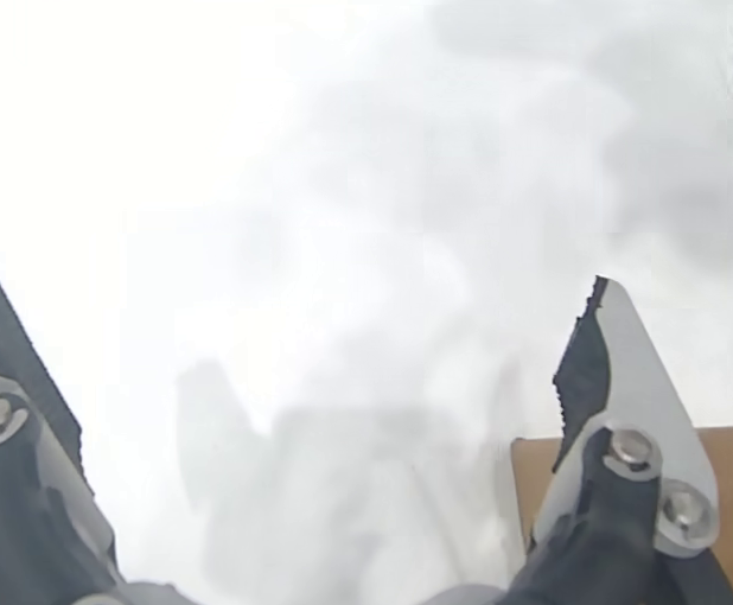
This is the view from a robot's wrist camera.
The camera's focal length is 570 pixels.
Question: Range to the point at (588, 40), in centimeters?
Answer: 26.0 cm.

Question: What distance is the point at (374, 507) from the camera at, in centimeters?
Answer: 20.8 cm.

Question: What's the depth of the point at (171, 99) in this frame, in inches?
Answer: 9.5 in.

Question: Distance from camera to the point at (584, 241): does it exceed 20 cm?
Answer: Yes.

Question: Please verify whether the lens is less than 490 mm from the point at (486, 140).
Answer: Yes.

